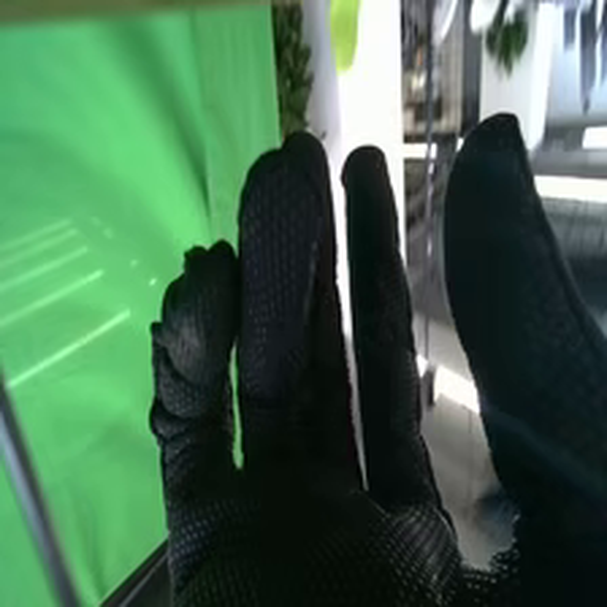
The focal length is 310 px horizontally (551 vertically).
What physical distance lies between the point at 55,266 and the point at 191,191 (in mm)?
458

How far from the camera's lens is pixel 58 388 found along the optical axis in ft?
3.339

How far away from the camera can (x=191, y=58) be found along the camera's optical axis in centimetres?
113.1

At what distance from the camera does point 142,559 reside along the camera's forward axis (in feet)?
4.182

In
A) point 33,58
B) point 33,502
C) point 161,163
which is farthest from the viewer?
point 161,163

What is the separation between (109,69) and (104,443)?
749 millimetres

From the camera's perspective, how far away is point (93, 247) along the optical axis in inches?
41.10

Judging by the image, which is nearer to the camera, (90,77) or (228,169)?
(90,77)

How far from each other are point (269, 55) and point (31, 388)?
1.113 meters

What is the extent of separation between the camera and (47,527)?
36.3 cm

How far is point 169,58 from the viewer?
109.7 cm

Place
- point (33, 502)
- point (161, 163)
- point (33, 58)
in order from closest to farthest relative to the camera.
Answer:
point (33, 502)
point (33, 58)
point (161, 163)

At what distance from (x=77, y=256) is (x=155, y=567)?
1.840 metres

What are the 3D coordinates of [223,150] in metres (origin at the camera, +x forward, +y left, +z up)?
(1.244, 0.337, 0.347)

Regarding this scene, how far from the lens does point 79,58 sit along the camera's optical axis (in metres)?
0.960

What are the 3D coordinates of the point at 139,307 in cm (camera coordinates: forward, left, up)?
(116.1, 63.6, -1.3)

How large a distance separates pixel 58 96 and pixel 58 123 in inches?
1.80

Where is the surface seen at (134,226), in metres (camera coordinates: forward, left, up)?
(1.113, 0.630, 0.155)

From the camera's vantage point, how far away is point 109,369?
1.118 metres

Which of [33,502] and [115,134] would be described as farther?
[115,134]

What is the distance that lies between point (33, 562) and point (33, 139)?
30.84 inches

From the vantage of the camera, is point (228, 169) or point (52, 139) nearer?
point (52, 139)

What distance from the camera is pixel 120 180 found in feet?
3.505
